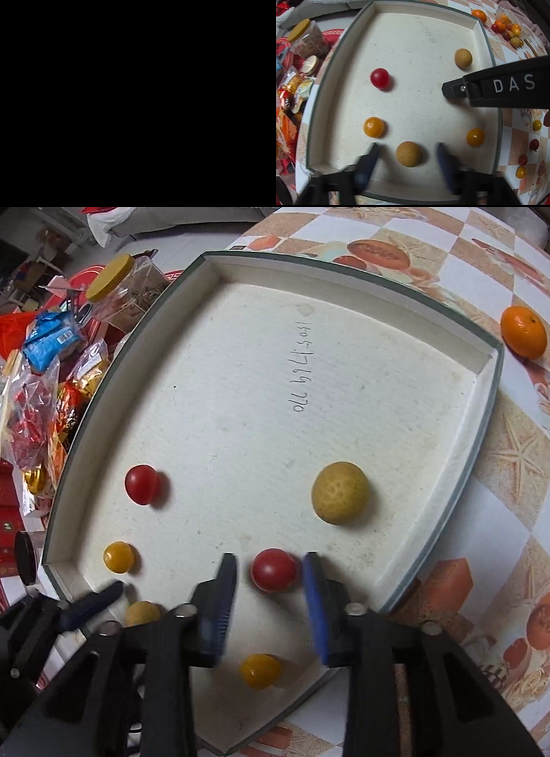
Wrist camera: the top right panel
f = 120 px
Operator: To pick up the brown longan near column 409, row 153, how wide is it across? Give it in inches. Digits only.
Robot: 1.0
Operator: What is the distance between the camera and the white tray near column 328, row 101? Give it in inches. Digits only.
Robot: 4.8
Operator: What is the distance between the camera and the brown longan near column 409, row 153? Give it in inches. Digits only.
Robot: 4.2
